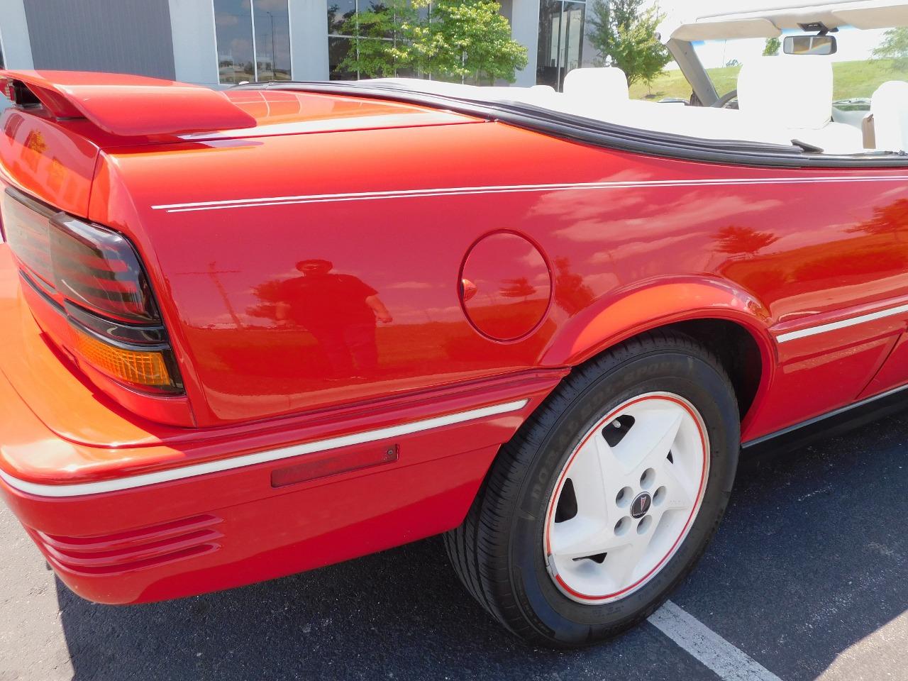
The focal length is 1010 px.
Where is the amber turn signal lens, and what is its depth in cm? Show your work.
Pixel: (123, 362)
Edge pixels: (75, 343), (172, 381)
Apparent size = sqrt((172 - 75)^2 + (381 - 343)^2) = 104 px
Actual size: about 14.7 cm
Distance = focal length * actual size / apparent size = 1010 * 14.7 / 104 = 142.8 cm
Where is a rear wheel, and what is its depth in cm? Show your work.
Pixel: (604, 493)
Edge pixels: (503, 621), (710, 354)
Apparent size = sqrt((710 - 503)^2 + (621 - 354)^2) = 338 px
Actual size: about 60.1 cm
Distance = focal length * actual size / apparent size = 1010 * 60.1 / 338 = 179.6 cm
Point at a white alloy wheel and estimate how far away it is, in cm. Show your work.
Pixel: (626, 498)
Edge pixels: (570, 597), (683, 398)
Apparent size = sqrt((683 - 570)^2 + (597 - 398)^2) = 229 px
Actual size: about 41.6 cm
Distance = focal length * actual size / apparent size = 1010 * 41.6 / 229 = 183.5 cm
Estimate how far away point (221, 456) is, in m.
1.417
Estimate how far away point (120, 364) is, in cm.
144.3
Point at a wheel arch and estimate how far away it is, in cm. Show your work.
Pixel: (686, 315)
Edge pixels: (571, 318), (771, 339)
Apparent size = sqrt((771 - 571)^2 + (339 - 318)^2) = 201 px
Actual size: about 34.7 cm
Distance = focal length * actual size / apparent size = 1010 * 34.7 / 201 = 174.4 cm
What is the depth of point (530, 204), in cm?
156.6
